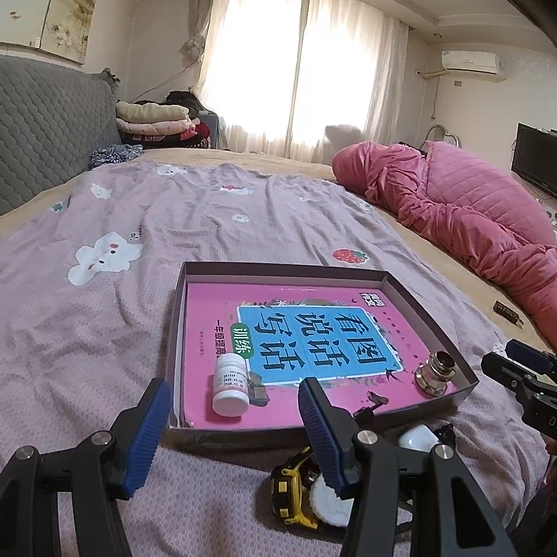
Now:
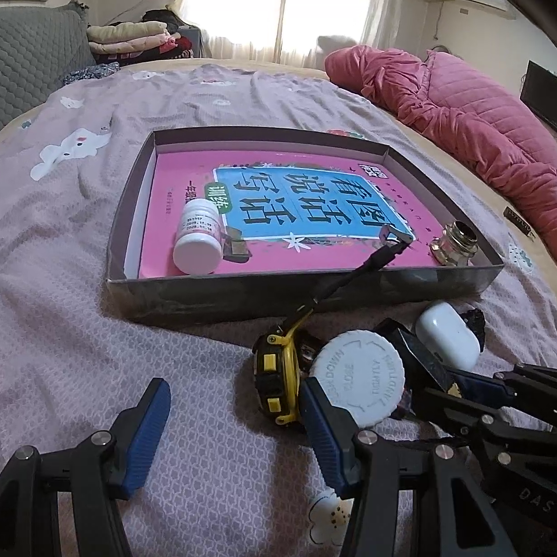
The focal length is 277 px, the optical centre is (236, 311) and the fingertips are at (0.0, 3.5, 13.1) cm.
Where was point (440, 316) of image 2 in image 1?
[415, 437]
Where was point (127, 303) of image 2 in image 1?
[180, 440]
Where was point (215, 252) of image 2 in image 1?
[244, 404]
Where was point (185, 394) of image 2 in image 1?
[221, 503]
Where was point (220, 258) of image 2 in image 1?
[247, 408]
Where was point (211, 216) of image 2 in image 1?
[241, 372]
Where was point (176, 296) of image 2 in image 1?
[216, 439]
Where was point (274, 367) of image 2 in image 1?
[285, 490]
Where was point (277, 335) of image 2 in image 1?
[288, 469]
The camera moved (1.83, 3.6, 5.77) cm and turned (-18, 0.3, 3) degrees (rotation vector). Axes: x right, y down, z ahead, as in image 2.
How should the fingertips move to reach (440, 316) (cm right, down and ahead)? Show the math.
Same point in image 1: (415, 437)
Lens distortion: too large to triangulate
Estimated depth ≈ 15.4 cm
Right of the camera ≈ 14.1 cm
Down from the camera ≈ 0.3 cm
Offset = (right, down, depth) - fingertips = (14.1, 0.3, 15.4) - (0.0, 3.5, 13.1) = (14.1, -3.2, 2.3) cm
Is that point where the fingertips would close? no
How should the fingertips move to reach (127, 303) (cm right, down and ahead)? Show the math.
Same point in image 1: (180, 440)
Lens distortion: large, but it mostly cancels out here
Without the rotation = (180, 440) rotated by (18, -0.3, -3) degrees = (188, 347)
Shift in x = 188 - 127 = 61 px
Pixels from centre = 188 - 236 = -48 px
Depth = (focal length × move right - pixels from centre × move ahead) / shift = (277 × 1.83 - (-48) × 5.77) / 61 = (506.91 - (-276.96)) / 61 = 783.87 / 61 = 12.9 cm
Right of the camera ≈ -5.4 cm
Down from the camera ≈ -0.4 cm
Offset = (right, down, depth) - fingertips = (-5.4, -0.4, 12.9) - (0.0, 3.5, 13.1) = (-5.4, -3.9, -0.2) cm
Is that point where the fingertips would close? no
